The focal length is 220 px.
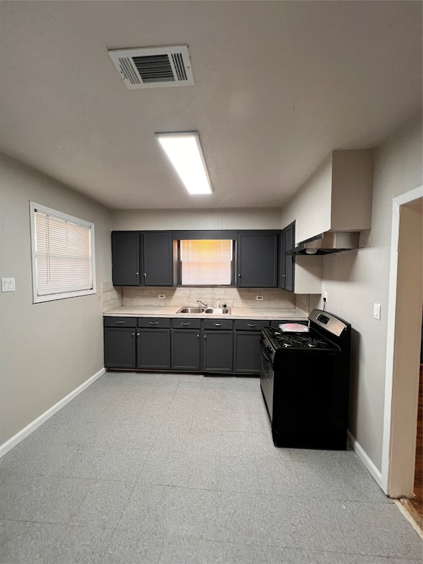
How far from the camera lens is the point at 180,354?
132 inches

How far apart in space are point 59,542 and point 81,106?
2.55m

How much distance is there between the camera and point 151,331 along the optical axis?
11.0 ft

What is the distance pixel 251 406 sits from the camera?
2590mm

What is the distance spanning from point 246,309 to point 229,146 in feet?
8.18

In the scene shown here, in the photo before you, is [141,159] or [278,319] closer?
[141,159]

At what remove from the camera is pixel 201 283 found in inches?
155

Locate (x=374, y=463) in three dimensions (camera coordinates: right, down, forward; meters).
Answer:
(1.25, 1.39, 1.71)

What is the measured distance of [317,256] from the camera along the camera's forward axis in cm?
278

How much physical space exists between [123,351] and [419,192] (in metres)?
3.67

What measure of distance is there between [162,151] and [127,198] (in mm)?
1493

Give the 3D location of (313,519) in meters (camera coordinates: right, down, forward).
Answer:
(0.64, 1.50, 1.40)

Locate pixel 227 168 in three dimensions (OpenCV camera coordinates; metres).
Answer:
(0.15, -1.10, 2.17)

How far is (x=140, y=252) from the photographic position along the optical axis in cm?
366

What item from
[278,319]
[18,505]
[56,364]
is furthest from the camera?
[278,319]

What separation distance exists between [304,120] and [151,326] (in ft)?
9.81

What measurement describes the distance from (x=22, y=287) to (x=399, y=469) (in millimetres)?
3346

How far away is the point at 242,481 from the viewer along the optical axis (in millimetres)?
1650

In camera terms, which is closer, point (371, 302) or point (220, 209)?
point (371, 302)

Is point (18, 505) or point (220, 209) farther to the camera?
point (220, 209)

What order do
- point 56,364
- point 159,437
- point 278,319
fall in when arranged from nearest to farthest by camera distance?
point 159,437
point 56,364
point 278,319

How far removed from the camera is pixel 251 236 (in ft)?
11.6

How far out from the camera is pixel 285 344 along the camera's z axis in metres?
2.17
